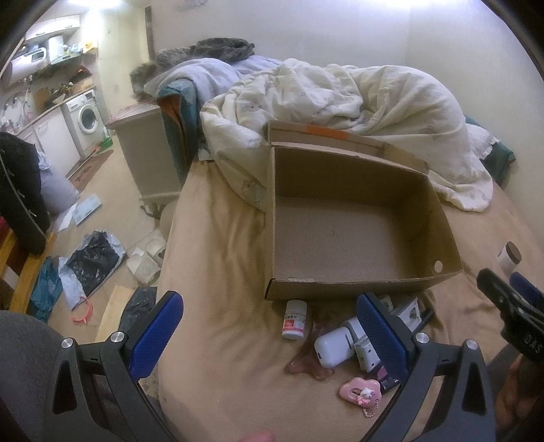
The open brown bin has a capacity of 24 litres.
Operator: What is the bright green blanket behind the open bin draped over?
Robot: The blanket behind the bin is cream or off-white, not bright green.
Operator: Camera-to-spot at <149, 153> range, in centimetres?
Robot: 73 centimeters
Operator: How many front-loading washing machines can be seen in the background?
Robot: One
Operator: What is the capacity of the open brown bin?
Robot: The open brown bin has a capacity of 24 litres.
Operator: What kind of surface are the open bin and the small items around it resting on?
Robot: A light wooden surface
